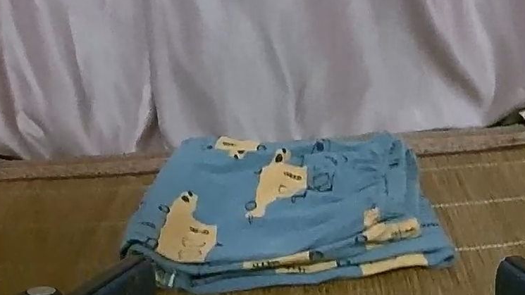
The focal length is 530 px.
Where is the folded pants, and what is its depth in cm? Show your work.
Location: (292, 212)
Endpoints: (128, 223), (423, 195)
Size in the image = sqrt((423 - 128)^2 + (223 - 195)^2) = 296 px
Actual size ≈ 21.4 cm
Depth = focal length * actual size / size in the image = 530 * 21.4 / 296 = 38.3 cm
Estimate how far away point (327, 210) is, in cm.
37.3
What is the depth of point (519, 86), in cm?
52.1
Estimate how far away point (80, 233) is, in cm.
41.0
